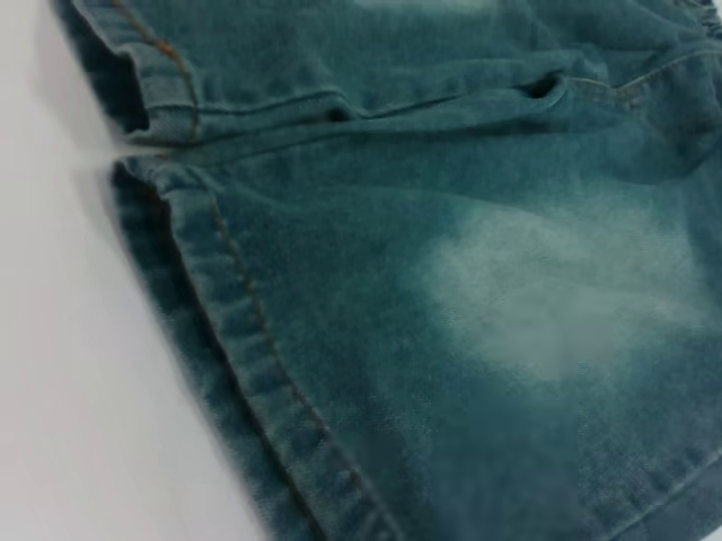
Input: Estimate the camera's range to the point at (27, 463).
A) 265 mm
B) 163 mm
Output: B
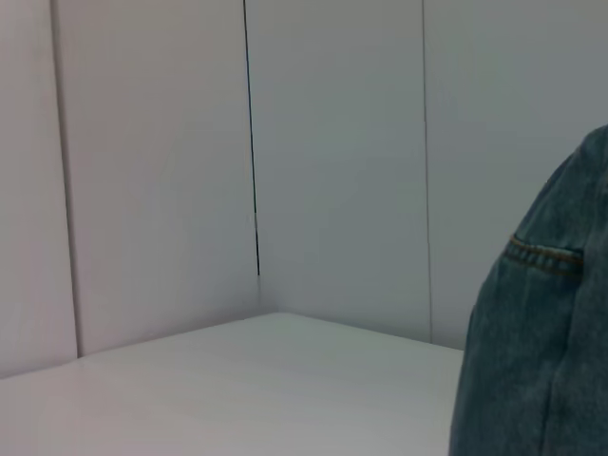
Input: Estimate the camera's range to the point at (496, 135).
A) 1757 mm
B) 808 mm
Output: B
